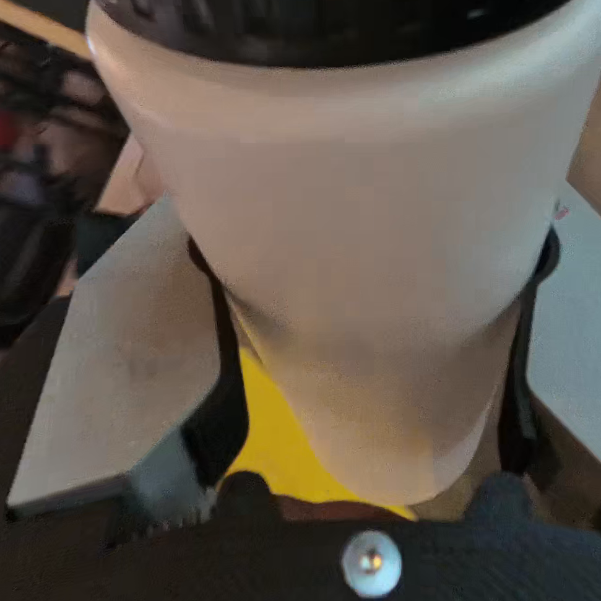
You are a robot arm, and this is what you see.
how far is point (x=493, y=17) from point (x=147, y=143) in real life 4 cm
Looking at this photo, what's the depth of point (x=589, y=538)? 5 cm
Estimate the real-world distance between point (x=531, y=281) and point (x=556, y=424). 3 cm
